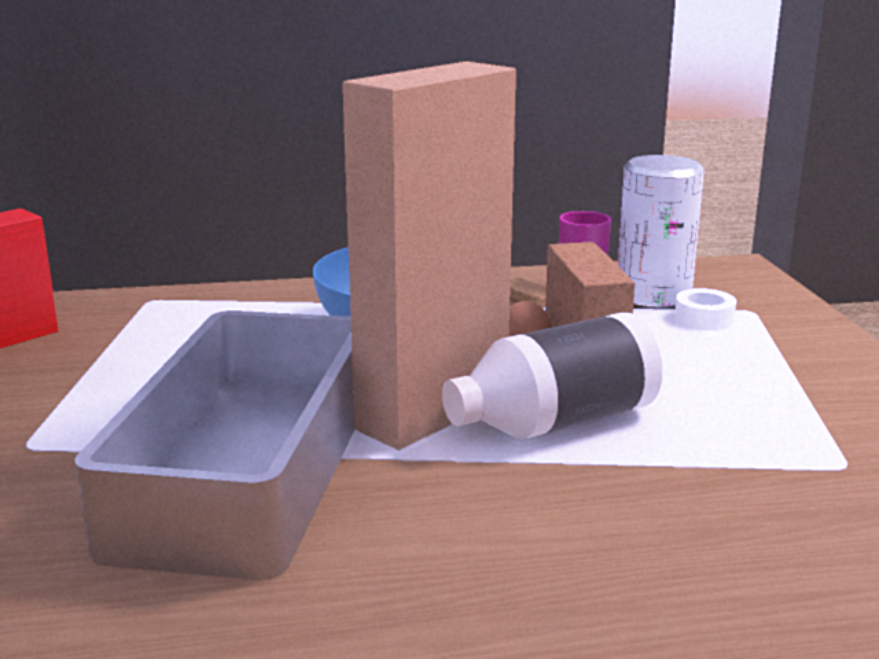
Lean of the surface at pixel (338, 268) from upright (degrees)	13
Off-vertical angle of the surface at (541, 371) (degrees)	41
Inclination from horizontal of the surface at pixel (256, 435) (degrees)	0
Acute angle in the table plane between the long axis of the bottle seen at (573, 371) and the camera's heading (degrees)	62
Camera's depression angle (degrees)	22
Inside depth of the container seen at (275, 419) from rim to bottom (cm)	5.2
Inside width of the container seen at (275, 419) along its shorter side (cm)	9.7
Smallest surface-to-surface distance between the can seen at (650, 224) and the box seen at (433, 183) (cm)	21.2
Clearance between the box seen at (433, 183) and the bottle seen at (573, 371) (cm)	0.5
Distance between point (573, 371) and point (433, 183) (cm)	15.0
